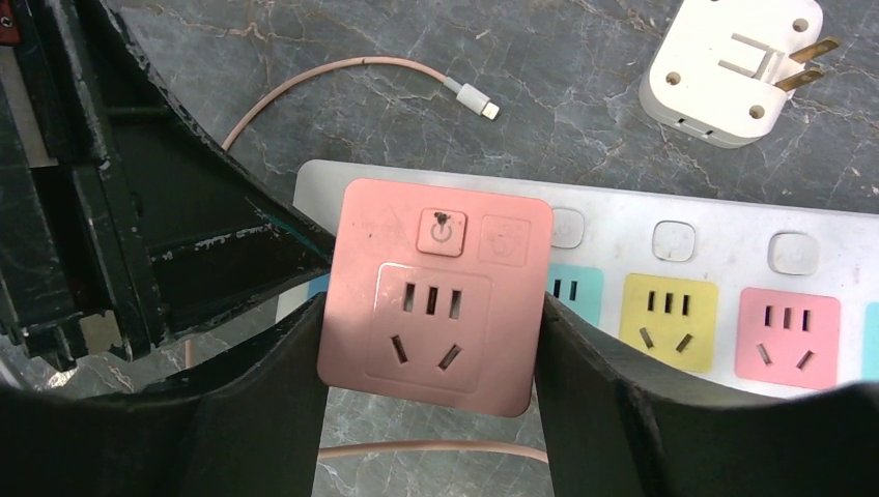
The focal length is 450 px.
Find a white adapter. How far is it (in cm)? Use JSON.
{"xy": [728, 71], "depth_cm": 18.5}
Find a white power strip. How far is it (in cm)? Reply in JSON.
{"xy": [700, 240], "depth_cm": 16.9}
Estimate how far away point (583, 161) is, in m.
0.207
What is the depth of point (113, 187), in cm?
10.7
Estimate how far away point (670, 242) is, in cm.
17.1
